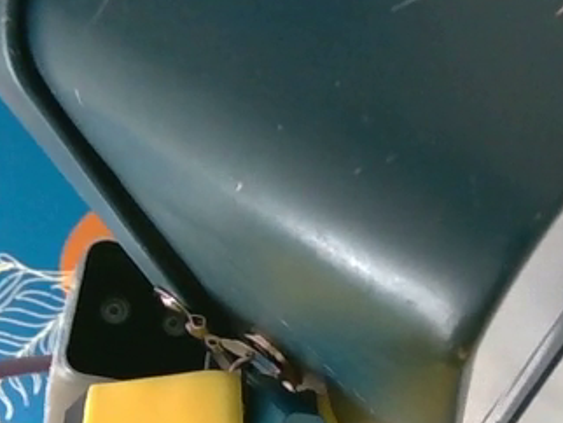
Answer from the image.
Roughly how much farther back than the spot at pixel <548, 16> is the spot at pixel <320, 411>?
0.054 metres
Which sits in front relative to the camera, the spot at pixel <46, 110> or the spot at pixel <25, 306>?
The spot at pixel <46, 110>
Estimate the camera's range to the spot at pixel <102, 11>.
0.076 metres
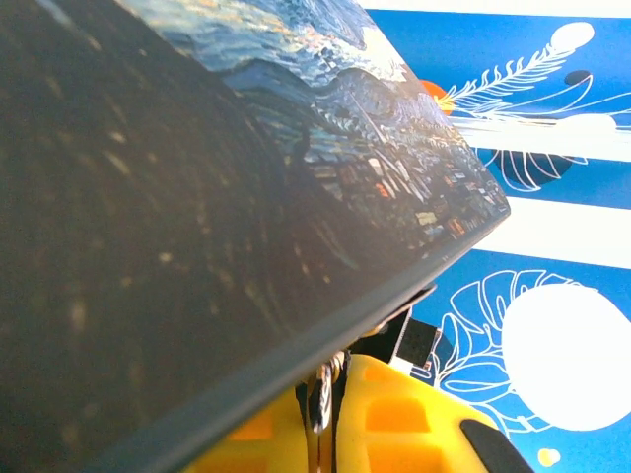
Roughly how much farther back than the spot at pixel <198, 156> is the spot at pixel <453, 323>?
0.635 metres
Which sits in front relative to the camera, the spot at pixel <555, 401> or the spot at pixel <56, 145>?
The spot at pixel <56, 145>
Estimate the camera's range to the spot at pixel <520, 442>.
0.631 metres
